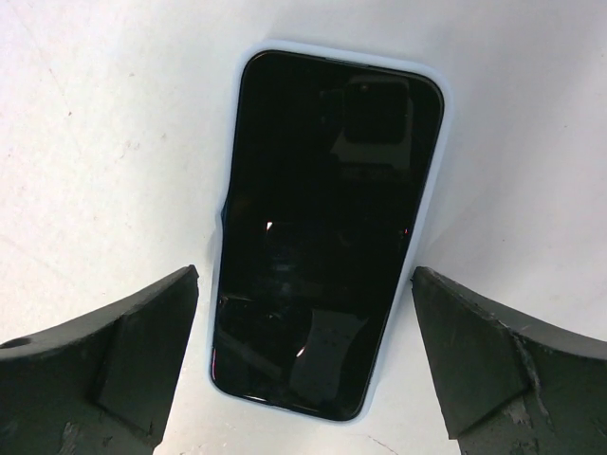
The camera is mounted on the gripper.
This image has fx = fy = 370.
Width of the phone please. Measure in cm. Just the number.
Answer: 7.8
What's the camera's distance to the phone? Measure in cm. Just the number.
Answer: 13.4
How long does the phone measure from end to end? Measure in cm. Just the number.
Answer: 15.3
